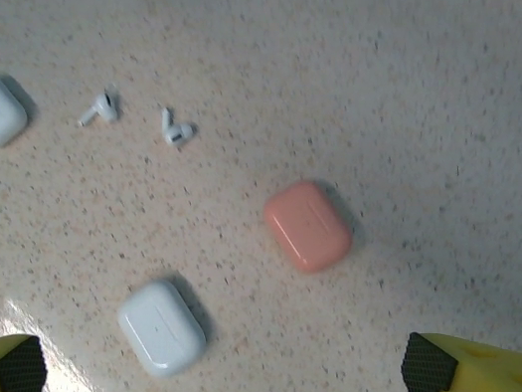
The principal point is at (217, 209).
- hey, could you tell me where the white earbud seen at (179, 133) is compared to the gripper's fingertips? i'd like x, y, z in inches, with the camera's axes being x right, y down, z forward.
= (-1.2, -3.6, 7.7)
